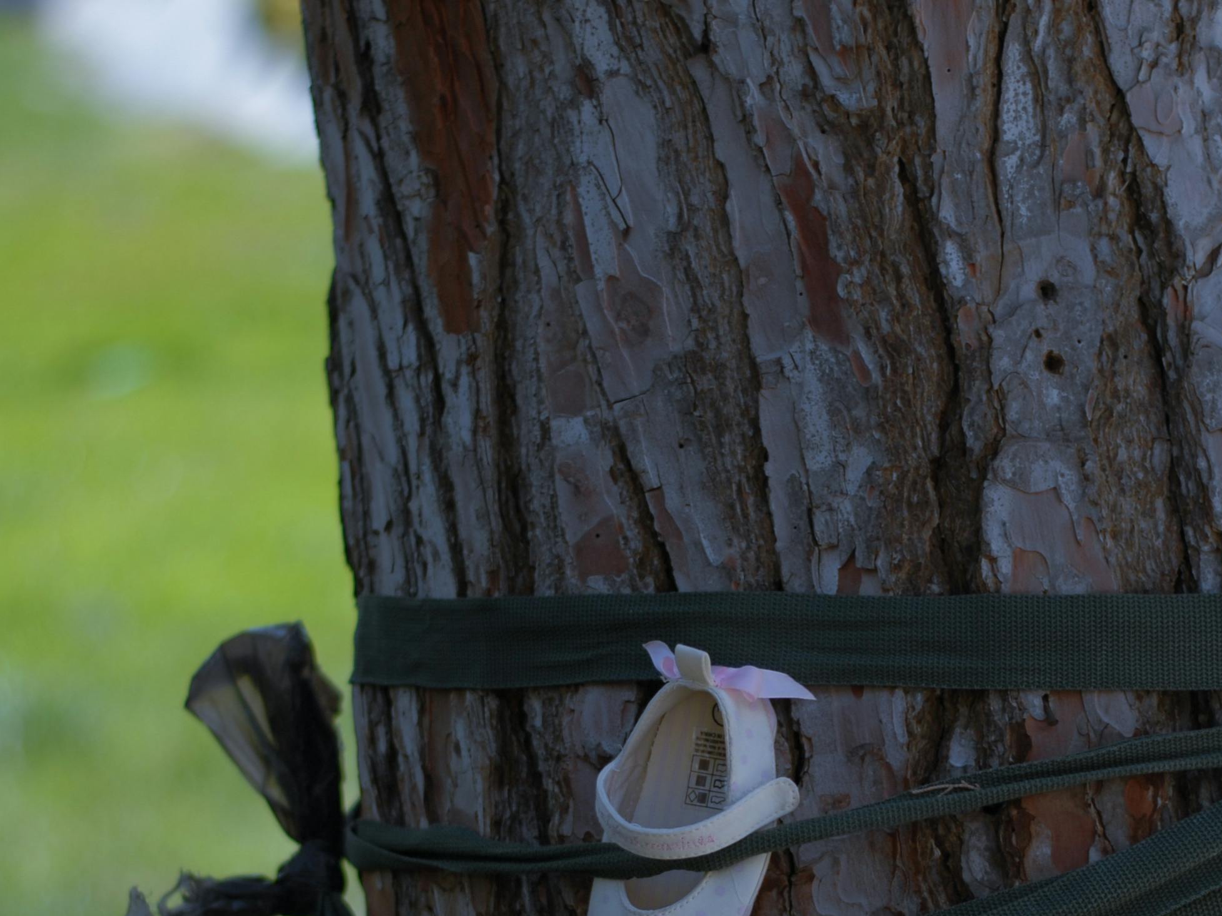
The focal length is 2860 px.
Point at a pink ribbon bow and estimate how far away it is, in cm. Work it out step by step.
Position in the image: (729, 675)
Endpoints: (642, 646), (814, 694)
Span in pixels = √((814 − 642)² + (694 − 646)²) = 179 px
True span ≈ 5.8 cm
Depth = focal length × true span ÷ span in pixels = 2860 × 5.8 ÷ 179 = 92.7 cm
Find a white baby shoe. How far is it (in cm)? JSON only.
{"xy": [688, 815], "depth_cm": 95.8}
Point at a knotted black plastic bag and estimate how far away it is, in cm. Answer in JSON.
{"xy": [296, 789], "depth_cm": 119.0}
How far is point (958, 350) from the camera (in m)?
0.942
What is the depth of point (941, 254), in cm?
93.9
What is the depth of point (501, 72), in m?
0.977
